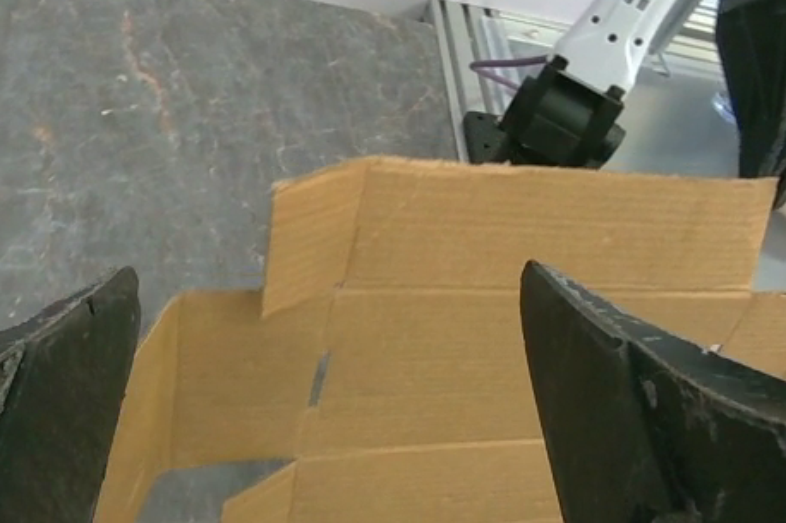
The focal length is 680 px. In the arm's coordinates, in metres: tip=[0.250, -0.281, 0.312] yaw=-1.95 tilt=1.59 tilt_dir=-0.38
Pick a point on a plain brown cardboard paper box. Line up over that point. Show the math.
Plain brown cardboard paper box: pixel (412, 498)
Spot straight below the gripper: (259, 499)
Error right in the picture ≈ 0.068 m
Error up in the picture ≈ 0.009 m
Picture right, in the arm's axes = (cos(yaw), sin(yaw)) = (cos(-1.95), sin(-1.95)) = (-0.370, -0.929)
Picture up, in the arm's axes = (-sin(yaw), cos(yaw)) = (0.929, -0.370)
Move = error right × picture right + error up × picture up = 0.068 × (-0.370, -0.929) + 0.009 × (0.929, -0.370) = (-0.017, -0.067) m
New position = tip + move = (0.250, -0.281) + (-0.017, -0.067) = (0.233, -0.348) m
Distance to move = √((-0.017)² + (-0.067)²) = 0.069 m
Lined up already (within 0.02 m)? 0.069 ≥ 0.02, so no
